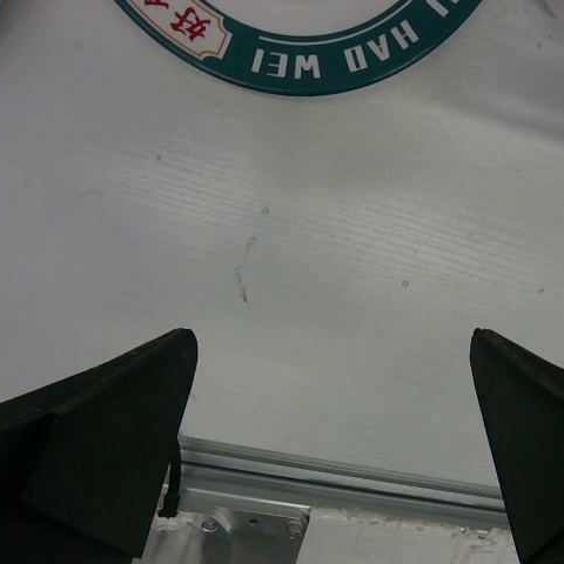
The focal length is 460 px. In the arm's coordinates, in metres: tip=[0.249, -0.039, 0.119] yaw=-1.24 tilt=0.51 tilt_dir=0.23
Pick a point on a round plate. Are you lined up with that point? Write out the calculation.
Round plate: pixel (324, 60)
Where the gripper would land: (328, 238)
Gap right in the image: about 0.001 m
Gap up in the image: about 0.090 m
Image right, in the arm's axes = (cos(yaw), sin(yaw)) = (cos(-1.24), sin(-1.24)) = (0.325, -0.946)
Image up, in the arm's axes = (-sin(yaw), cos(yaw)) = (0.946, 0.325)
Move = gap right * image right + gap up * image up = 0.001 * (0.325, -0.946) + 0.090 * (0.946, 0.325) = (0.085, 0.028) m
Target = tip + move = (0.249, -0.039) + (0.085, 0.028) = (0.334, -0.011) m
Distance to move = sqrt(0.085^2 + 0.028^2) = 0.089 m
Lined up (within 0.02 m)? 0.089 >= 0.02, so no
